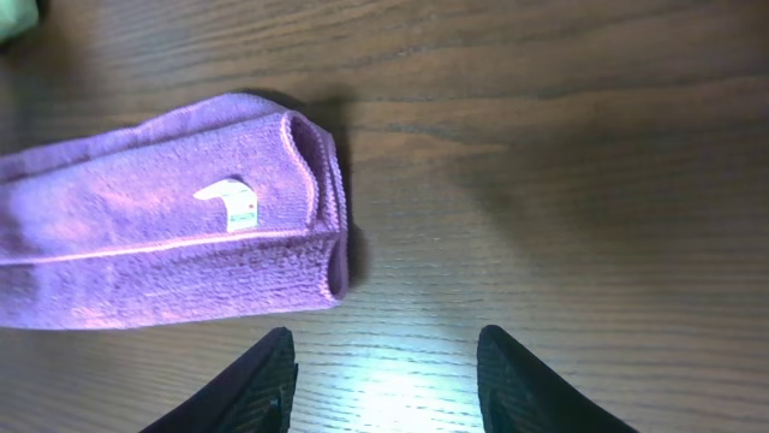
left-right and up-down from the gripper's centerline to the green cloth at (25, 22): left by 27 centimeters; up by 8 centimeters
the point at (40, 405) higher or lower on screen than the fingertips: lower
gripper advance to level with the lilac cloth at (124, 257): 12 centimeters
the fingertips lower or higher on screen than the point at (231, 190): lower
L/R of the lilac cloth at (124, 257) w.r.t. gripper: left
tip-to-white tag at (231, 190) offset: left by 8 centimeters; up by 0 centimeters; forward by 11 centimeters
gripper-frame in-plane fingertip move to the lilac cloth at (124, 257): left by 15 centimeters; down by 5 centimeters
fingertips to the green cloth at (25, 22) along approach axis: 25 centimeters
